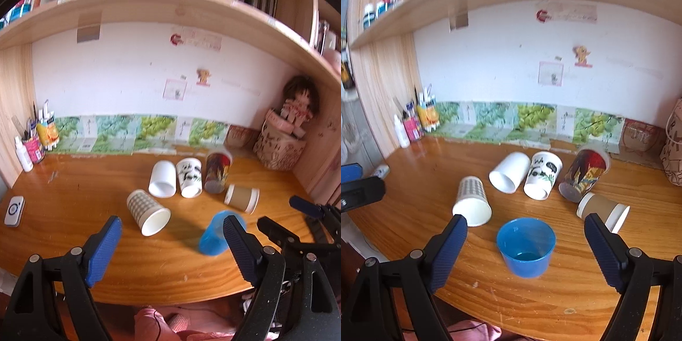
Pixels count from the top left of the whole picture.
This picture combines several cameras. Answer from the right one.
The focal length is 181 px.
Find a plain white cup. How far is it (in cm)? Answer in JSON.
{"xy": [510, 172], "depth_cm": 36.9}
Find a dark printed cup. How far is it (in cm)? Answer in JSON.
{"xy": [583, 176], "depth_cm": 34.0}
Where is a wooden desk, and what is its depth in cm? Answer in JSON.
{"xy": [582, 297], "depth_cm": 21.5}
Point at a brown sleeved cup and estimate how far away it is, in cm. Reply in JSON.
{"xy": [603, 209], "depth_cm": 28.0}
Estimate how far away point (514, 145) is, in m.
0.537
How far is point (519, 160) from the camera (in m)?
0.401
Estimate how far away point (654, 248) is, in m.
0.258
